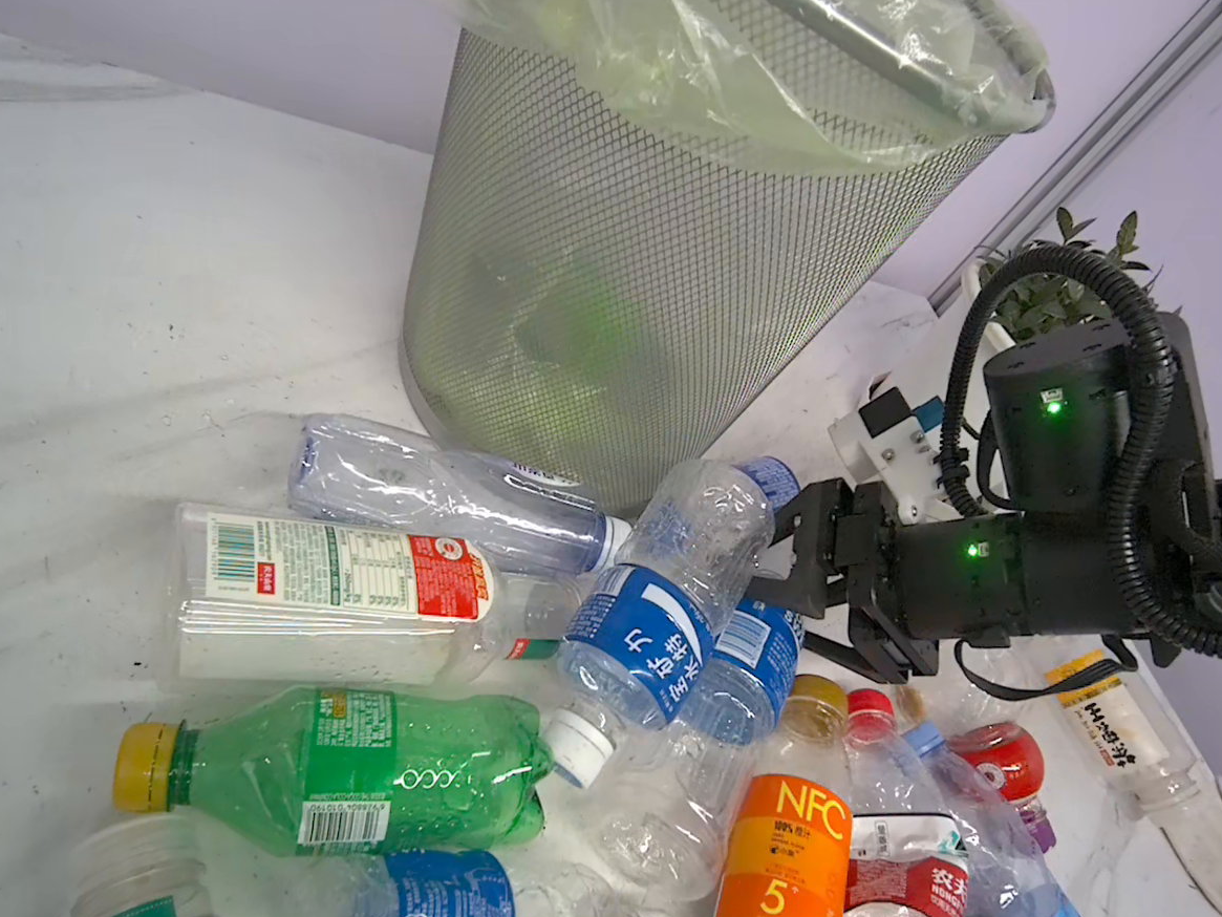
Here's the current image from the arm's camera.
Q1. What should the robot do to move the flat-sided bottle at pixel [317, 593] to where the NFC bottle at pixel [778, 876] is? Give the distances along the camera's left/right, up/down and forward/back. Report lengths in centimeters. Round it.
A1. right: 19 cm, down: 12 cm and forward: 3 cm

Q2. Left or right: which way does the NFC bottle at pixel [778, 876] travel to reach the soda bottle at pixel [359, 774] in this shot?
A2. left

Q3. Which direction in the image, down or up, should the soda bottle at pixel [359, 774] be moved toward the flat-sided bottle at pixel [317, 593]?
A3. up

